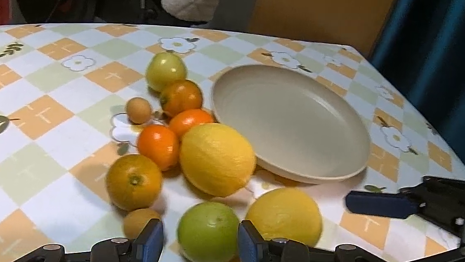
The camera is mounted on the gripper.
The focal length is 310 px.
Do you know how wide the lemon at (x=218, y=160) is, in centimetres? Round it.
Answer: about 6 centimetres
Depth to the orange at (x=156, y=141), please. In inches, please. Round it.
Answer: about 10 inches
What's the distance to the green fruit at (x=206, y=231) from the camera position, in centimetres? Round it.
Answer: about 19 centimetres
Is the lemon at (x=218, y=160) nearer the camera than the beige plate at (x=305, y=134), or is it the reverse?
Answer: the lemon
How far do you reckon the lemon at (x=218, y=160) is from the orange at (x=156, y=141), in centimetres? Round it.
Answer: about 6 centimetres
